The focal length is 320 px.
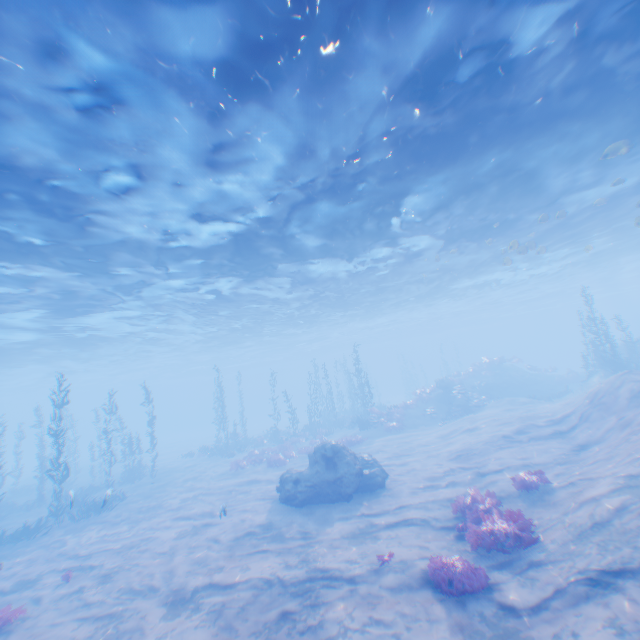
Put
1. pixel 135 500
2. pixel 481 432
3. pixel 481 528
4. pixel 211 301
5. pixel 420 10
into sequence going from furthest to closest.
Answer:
1. pixel 211 301
2. pixel 135 500
3. pixel 481 432
4. pixel 481 528
5. pixel 420 10

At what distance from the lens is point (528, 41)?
8.33m

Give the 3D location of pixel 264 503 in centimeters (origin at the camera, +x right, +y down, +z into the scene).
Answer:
(-261, 864, 1506)

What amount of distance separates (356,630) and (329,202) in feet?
45.5

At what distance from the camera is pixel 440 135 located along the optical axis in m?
11.2

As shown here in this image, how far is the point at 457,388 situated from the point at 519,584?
23.0m

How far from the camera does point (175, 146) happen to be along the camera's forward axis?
9.71 metres

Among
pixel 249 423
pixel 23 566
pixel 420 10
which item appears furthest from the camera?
pixel 249 423

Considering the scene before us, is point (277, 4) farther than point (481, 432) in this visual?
No

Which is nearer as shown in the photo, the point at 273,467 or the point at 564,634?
the point at 564,634

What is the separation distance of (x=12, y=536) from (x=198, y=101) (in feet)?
71.7

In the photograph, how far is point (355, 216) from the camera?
1584 centimetres

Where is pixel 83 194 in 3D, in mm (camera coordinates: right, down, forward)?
(-8176, -4339, 11062)

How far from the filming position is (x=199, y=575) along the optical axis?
971 centimetres

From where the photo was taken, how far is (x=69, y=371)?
4581cm

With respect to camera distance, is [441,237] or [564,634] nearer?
[564,634]

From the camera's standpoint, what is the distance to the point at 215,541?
1188 cm

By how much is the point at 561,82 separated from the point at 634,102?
154 inches

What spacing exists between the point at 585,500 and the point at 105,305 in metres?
26.4

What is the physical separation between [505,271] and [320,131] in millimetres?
28651

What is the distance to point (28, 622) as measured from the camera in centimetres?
883

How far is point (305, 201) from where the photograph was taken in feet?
45.3

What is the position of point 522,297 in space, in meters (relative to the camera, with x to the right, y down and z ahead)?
(31.76, -3.53, 50.19)
